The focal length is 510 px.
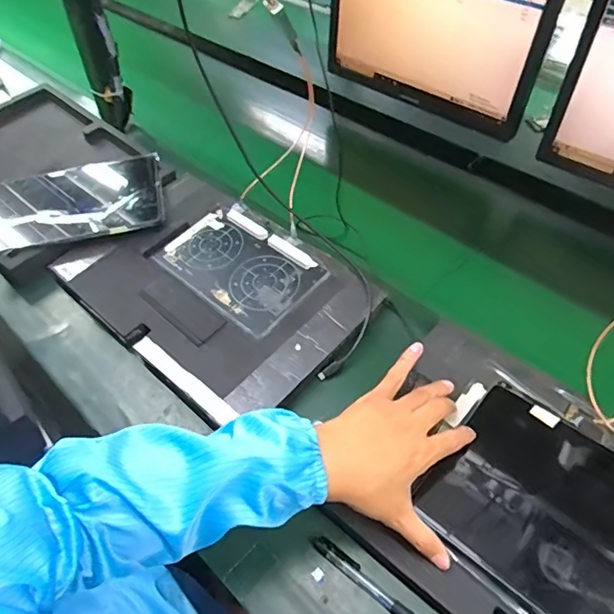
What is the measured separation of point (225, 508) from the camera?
384 mm

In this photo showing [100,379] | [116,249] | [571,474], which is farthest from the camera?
[116,249]

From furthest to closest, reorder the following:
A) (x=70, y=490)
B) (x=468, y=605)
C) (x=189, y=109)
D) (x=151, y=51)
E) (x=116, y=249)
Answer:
(x=189, y=109), (x=151, y=51), (x=116, y=249), (x=468, y=605), (x=70, y=490)

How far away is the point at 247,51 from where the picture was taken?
1134 mm

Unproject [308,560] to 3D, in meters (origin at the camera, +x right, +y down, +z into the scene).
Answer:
(0.001, 0.234, 0.478)

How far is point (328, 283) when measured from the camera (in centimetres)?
63.4

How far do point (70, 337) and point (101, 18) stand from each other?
1.385 feet

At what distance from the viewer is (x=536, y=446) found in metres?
0.513

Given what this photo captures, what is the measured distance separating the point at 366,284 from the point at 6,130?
0.579 meters

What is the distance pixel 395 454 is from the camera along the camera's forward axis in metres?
0.436

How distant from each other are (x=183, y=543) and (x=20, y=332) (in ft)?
1.143

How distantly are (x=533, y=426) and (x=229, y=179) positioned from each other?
2.391 ft

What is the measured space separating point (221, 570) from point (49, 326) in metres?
0.345

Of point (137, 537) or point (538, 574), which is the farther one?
point (538, 574)

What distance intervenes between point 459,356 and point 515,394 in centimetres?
7.0

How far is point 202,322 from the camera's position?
0.597 meters

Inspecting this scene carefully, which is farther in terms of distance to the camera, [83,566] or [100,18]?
[100,18]

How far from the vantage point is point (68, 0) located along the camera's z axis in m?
0.610

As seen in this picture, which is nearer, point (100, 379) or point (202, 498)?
point (202, 498)

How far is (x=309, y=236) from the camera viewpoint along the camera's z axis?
733 millimetres

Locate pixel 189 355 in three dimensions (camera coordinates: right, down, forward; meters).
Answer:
(-0.136, 0.055, 0.579)

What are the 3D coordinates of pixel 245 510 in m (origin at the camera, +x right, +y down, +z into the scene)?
(-0.047, 0.154, 0.387)

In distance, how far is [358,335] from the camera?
60.1 cm
